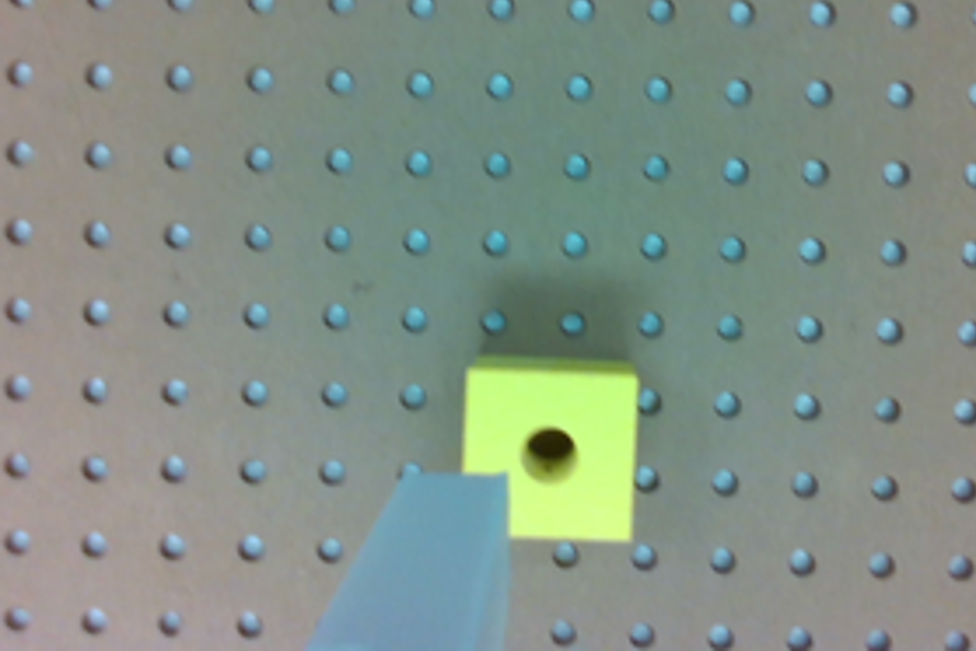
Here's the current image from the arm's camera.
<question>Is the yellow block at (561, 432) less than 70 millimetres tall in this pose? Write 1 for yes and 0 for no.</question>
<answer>1</answer>
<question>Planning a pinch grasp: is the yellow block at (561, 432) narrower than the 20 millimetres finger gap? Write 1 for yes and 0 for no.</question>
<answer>0</answer>
